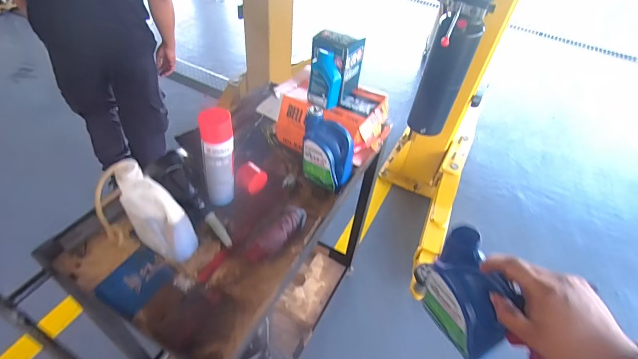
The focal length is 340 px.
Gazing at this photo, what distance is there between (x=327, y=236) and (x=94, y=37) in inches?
51.39

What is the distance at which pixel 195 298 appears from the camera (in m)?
0.67

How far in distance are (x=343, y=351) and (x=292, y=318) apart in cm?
23.6

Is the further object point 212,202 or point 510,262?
point 212,202

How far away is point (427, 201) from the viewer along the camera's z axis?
2.07 metres

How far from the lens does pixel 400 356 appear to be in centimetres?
133.1

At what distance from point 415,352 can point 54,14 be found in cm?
183.3

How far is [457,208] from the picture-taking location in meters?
2.01

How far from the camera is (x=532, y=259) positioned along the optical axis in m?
1.84

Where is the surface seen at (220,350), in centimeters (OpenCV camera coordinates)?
(-17.6, 30.7, 61.5)

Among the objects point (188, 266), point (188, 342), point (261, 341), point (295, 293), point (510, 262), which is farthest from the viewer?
point (295, 293)

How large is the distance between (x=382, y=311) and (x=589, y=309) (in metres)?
1.15

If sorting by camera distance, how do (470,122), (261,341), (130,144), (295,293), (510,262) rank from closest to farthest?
(510,262) → (261,341) → (295,293) → (130,144) → (470,122)

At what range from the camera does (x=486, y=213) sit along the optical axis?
77.53 inches

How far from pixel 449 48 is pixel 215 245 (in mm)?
1177

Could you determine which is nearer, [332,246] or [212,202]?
[212,202]

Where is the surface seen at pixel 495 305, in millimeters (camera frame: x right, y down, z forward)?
(204, 145, 396)

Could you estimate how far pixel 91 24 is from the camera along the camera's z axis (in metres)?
1.29

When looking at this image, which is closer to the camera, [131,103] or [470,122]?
[131,103]

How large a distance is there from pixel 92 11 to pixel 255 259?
3.856 ft

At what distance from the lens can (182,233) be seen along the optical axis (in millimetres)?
668

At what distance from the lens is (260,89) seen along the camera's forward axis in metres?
1.15

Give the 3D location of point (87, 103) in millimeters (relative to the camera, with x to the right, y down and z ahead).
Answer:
(-1022, -333, 1510)
